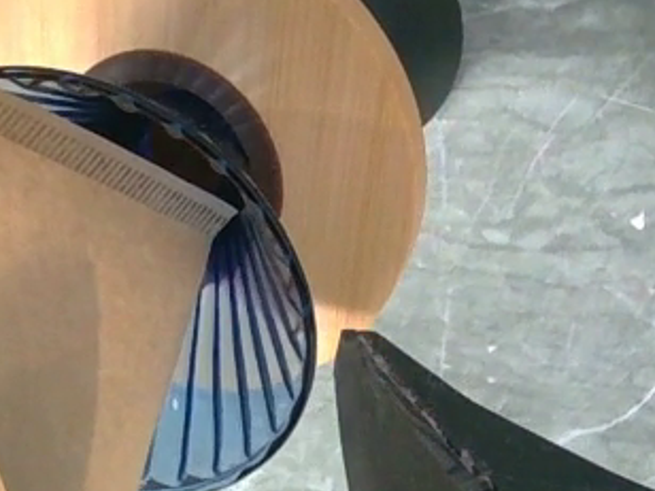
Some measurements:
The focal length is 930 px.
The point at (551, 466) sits 9.3 centimeters from the camera.
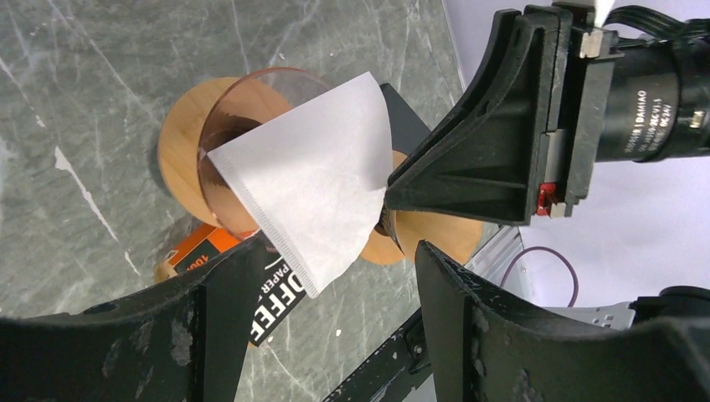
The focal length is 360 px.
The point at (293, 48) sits 46.4 centimeters from the camera.
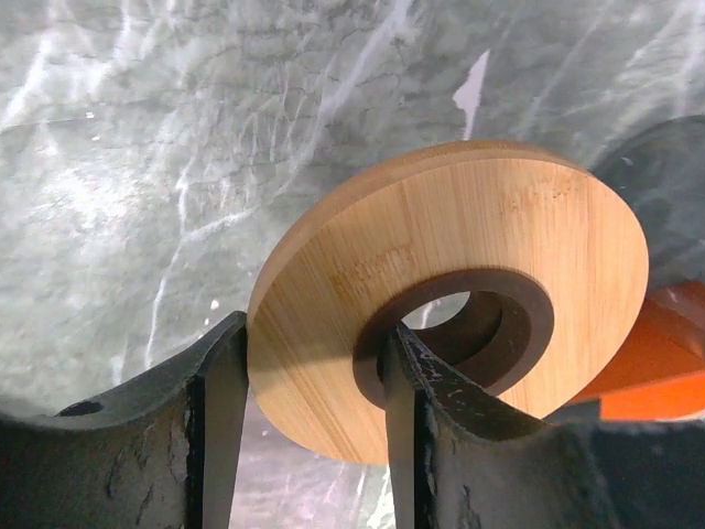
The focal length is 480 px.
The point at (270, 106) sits 16.6 centimeters from the camera.
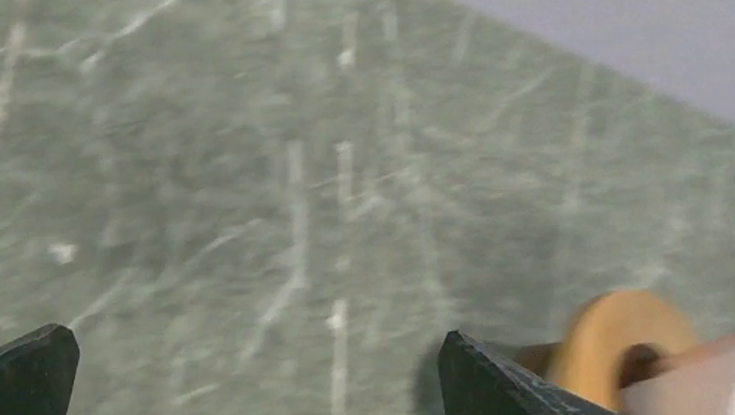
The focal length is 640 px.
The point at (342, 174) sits 45.4 centimeters from the camera.
